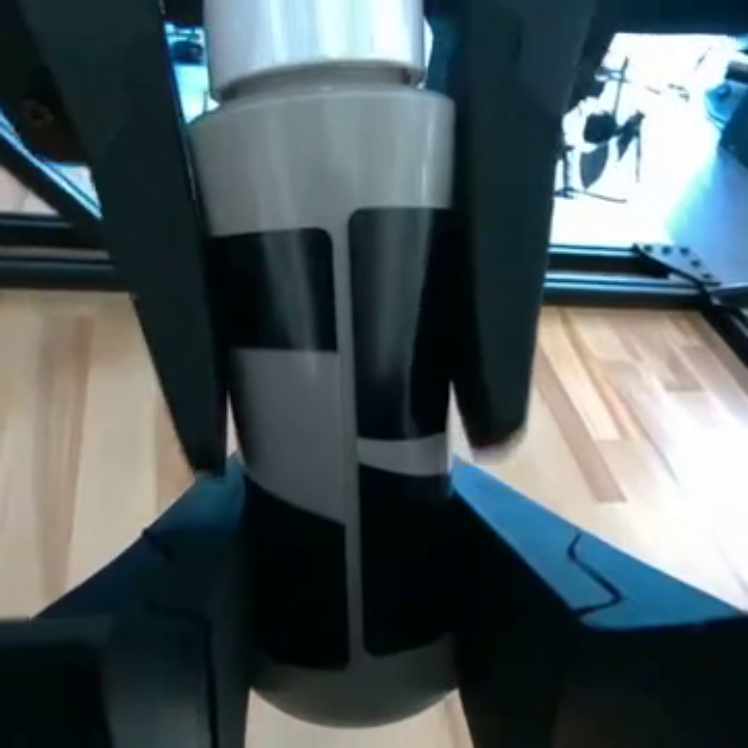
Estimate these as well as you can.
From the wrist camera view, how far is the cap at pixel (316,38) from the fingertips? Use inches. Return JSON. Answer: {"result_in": 2.6}
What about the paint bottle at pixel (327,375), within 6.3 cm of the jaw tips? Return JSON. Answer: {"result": true}
